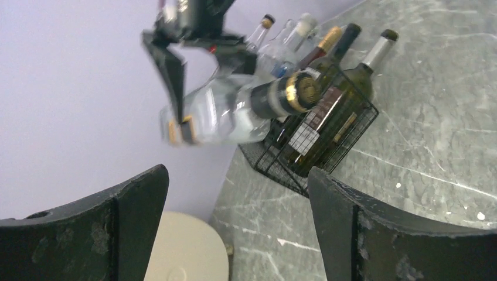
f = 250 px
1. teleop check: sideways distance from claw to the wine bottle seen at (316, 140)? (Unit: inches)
4.8 in right.
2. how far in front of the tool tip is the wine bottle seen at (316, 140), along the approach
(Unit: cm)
19.7 cm.
